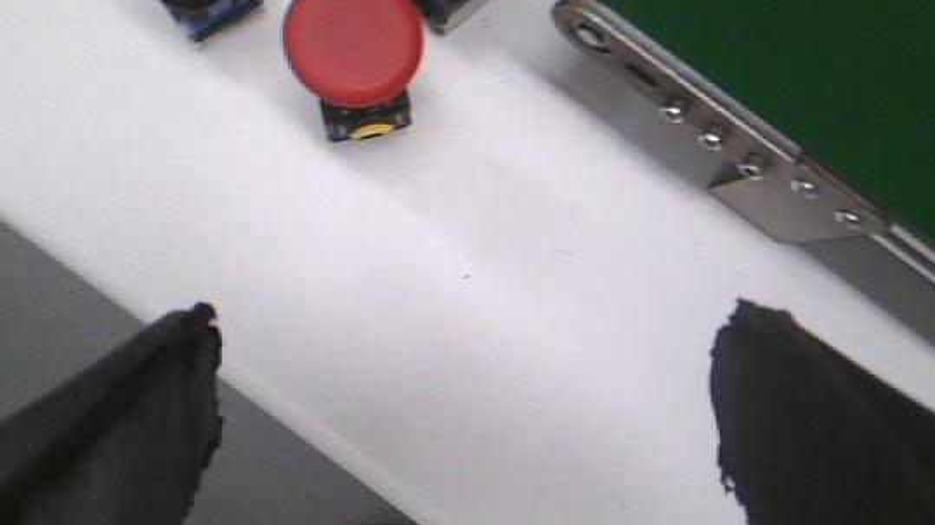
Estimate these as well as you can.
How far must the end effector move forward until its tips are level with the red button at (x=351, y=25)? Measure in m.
0.136
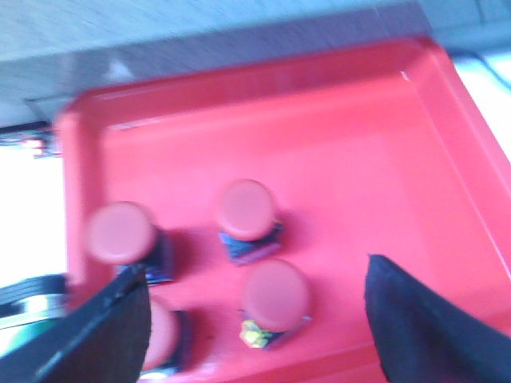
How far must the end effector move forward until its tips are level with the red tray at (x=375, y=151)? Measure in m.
0.228
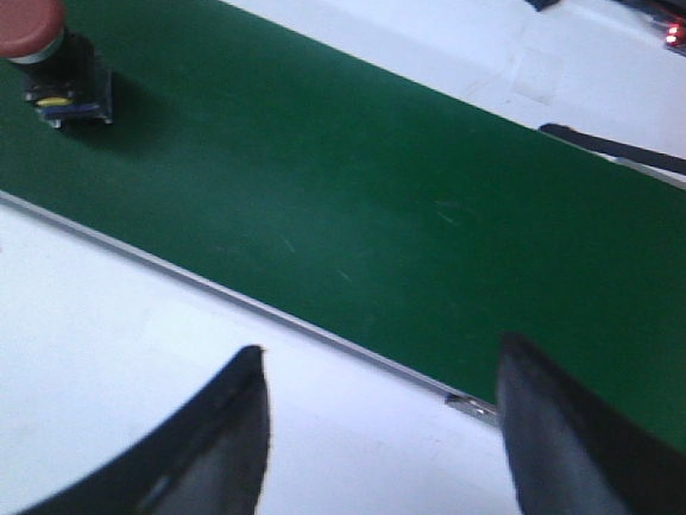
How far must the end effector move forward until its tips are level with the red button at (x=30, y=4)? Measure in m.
0.155
